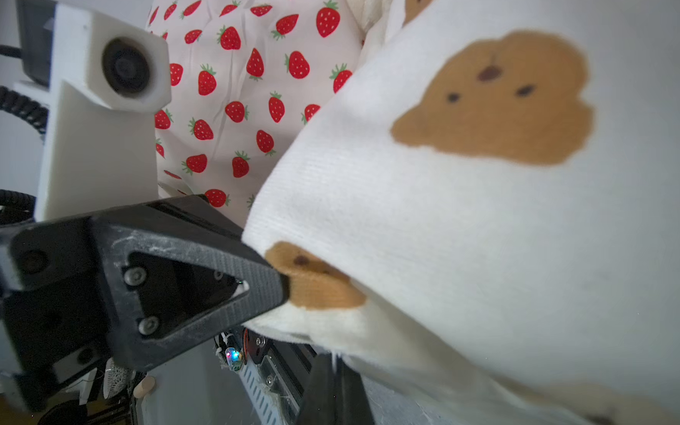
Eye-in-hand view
- measured depth of the spot at (327, 33) (centimeters): 18.3
- estimated depth of the spot at (204, 414) (centimeters): 44.6
- lens-to-spot at (339, 5) distance (centimeters): 18.1
- the spot at (339, 5) → the spot at (67, 214) length (centimeters): 19.0
- proximity winner the spot at (303, 198) vs the spot at (110, 328): spot at (303, 198)
- depth of the spot at (301, 231) (centimeters): 8.3
- camera range to the spot at (67, 214) (centimeters): 10.5
